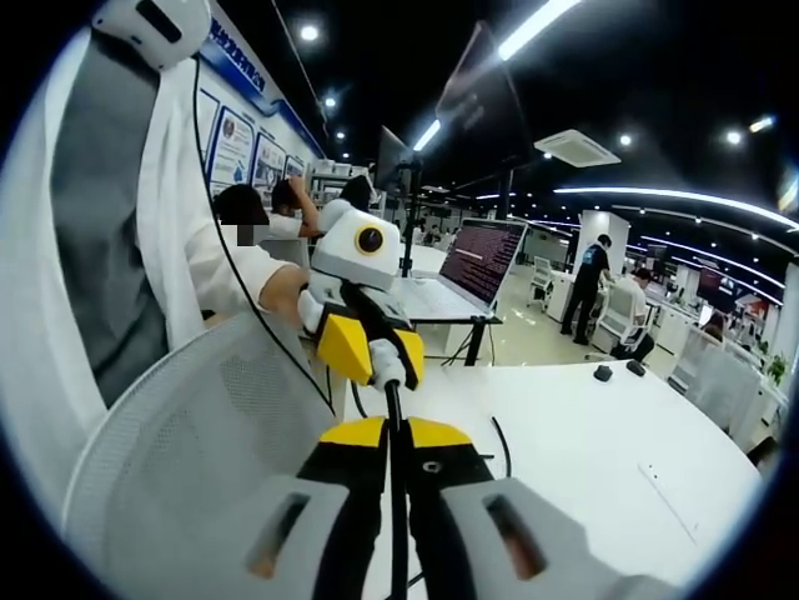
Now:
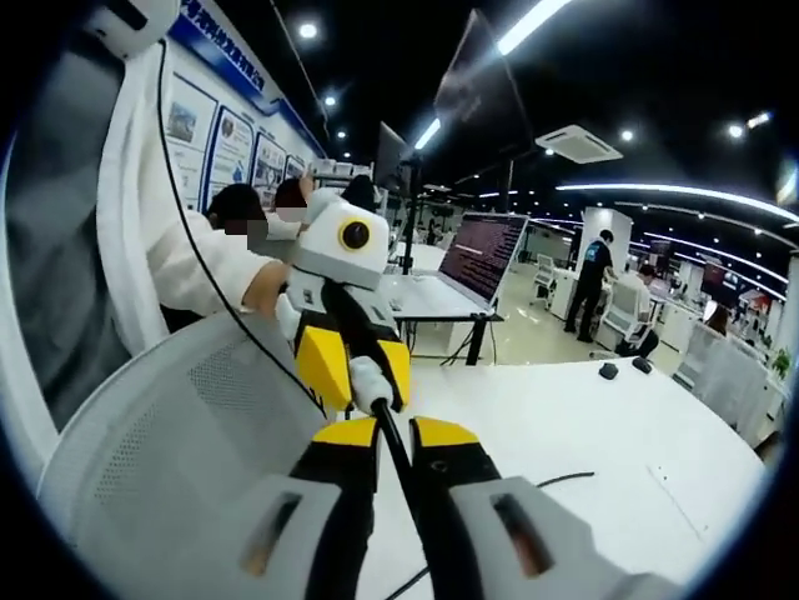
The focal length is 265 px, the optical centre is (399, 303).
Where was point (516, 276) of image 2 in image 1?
[513, 278]
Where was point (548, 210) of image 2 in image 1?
[546, 212]
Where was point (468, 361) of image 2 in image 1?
[467, 362]
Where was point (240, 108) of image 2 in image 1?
[241, 108]
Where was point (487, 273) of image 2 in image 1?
[487, 278]
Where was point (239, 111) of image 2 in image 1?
[240, 112]
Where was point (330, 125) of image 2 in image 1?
[329, 126]
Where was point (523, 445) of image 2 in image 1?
[520, 442]
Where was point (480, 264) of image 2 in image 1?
[480, 269]
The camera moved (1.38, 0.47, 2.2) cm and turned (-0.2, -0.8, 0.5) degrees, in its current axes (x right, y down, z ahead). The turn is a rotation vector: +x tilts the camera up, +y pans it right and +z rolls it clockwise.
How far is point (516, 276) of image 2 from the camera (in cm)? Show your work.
Match in image 1: (513, 278)
Lens distortion: too large to triangulate
Estimated depth: about 569.2 cm
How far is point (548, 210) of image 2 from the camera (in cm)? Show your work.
Match in image 1: (546, 212)
Lens distortion: too large to triangulate
Estimated depth: about 510.1 cm
